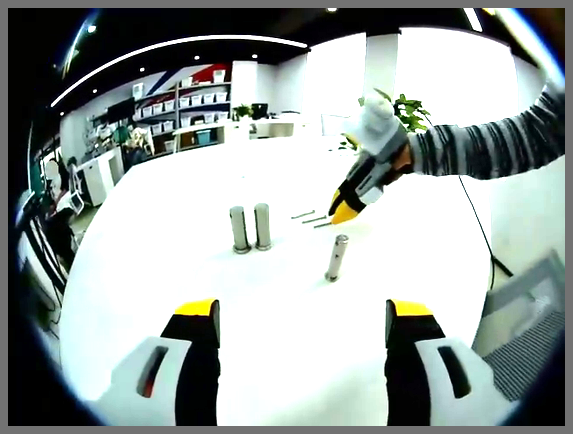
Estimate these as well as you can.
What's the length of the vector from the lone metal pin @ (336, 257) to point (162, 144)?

527 centimeters

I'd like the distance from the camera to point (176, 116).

335 centimeters

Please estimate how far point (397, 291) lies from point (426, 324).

16 centimeters

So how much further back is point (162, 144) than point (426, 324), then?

344 centimeters

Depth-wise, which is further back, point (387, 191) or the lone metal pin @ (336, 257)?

point (387, 191)

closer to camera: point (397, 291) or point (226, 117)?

point (397, 291)

